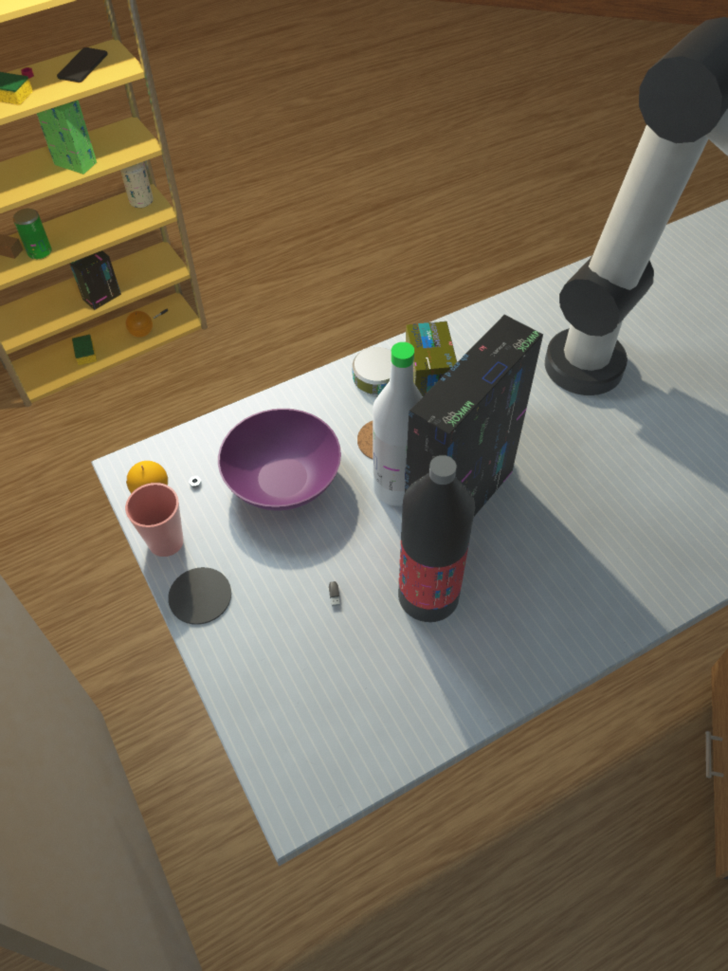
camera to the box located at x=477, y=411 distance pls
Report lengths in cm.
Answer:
104 cm.
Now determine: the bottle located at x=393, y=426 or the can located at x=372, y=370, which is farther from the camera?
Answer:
The can.
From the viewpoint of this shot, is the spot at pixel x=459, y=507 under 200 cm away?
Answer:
Yes.
